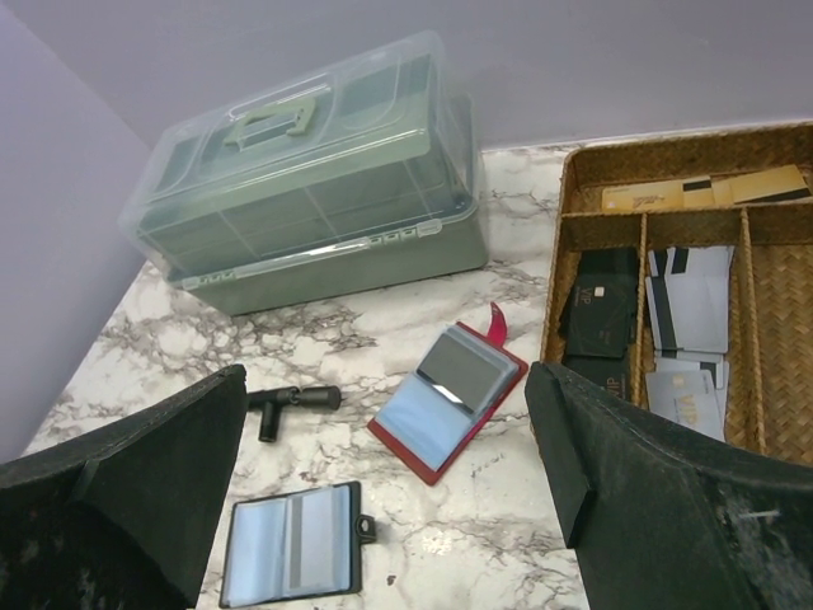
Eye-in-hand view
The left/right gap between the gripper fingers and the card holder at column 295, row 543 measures 11.0 cm to the left.
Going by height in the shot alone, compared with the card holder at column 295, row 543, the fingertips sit higher.
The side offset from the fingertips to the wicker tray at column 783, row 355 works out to 33.4 cm to the right.
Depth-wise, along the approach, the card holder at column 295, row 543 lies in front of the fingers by 6.1 cm.
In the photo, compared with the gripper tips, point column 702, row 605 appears lower.
